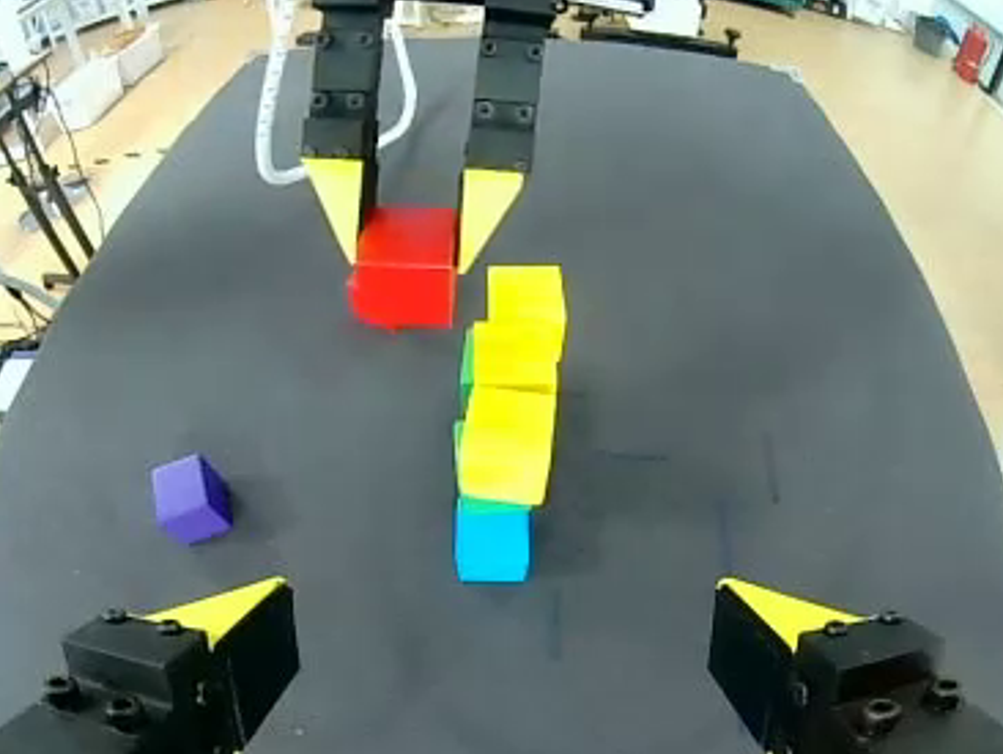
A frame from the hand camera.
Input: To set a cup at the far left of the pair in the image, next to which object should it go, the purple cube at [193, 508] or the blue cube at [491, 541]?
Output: the purple cube
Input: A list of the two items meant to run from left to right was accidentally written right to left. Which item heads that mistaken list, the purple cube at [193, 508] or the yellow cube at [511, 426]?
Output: the yellow cube
